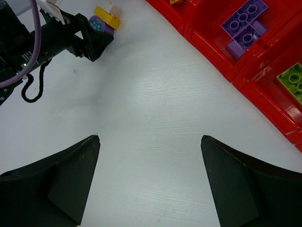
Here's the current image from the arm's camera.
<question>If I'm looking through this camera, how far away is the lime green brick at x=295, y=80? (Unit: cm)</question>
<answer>Around 25.5 cm.</answer>
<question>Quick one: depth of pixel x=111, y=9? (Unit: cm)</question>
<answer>Around 41.5 cm.</answer>
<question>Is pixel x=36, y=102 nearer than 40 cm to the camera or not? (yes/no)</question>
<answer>No.</answer>
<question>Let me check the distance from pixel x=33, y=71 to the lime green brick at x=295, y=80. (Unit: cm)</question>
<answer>Around 68.7 cm.</answer>
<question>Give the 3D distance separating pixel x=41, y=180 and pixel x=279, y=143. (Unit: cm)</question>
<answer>Around 31.5 cm.</answer>
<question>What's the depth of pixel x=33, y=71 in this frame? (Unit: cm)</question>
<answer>Around 60.6 cm.</answer>
